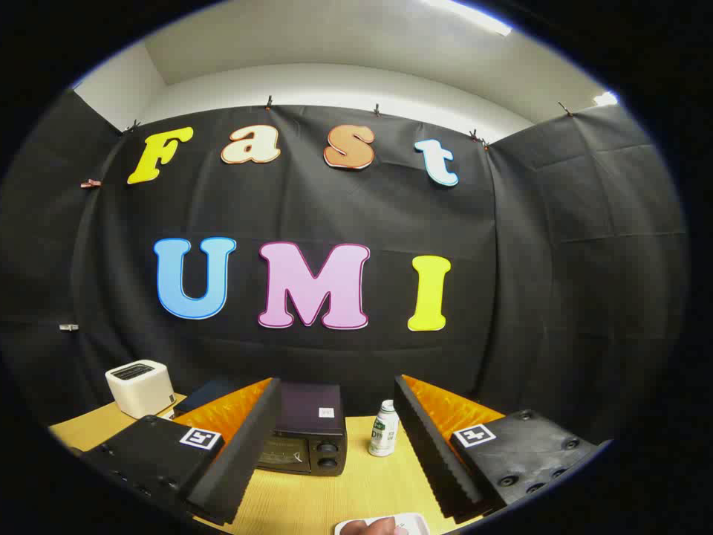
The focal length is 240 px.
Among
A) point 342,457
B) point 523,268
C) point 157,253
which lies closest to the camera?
point 342,457

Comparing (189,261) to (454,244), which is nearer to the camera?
(189,261)

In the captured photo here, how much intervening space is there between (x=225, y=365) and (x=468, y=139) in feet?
5.107

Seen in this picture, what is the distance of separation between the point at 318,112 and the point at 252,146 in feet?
1.059

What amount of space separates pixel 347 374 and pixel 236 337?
39.5 centimetres

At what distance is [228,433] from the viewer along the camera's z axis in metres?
0.066

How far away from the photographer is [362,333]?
2.533 ft

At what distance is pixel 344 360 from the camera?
75.1 centimetres

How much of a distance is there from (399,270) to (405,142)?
2.062 feet

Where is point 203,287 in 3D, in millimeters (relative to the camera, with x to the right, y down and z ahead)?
(-505, 73, 688)

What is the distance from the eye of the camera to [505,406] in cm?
72.5

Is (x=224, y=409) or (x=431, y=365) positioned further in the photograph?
(x=431, y=365)

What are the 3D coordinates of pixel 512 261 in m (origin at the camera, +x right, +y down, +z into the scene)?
(0.659, -0.034, 0.873)

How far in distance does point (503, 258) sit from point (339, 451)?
97.9 centimetres

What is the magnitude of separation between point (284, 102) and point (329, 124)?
0.278 meters

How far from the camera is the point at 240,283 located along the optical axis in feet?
2.341

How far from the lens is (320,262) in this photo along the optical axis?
0.768 m

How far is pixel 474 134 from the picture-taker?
0.998 metres

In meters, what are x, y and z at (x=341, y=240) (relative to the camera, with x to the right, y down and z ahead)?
(-0.049, -0.102, 0.788)

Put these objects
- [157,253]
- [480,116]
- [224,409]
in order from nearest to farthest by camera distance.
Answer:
[224,409], [157,253], [480,116]

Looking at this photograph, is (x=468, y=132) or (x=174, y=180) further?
(x=468, y=132)

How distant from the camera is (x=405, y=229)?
2.757ft

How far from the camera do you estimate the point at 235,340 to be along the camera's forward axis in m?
0.691
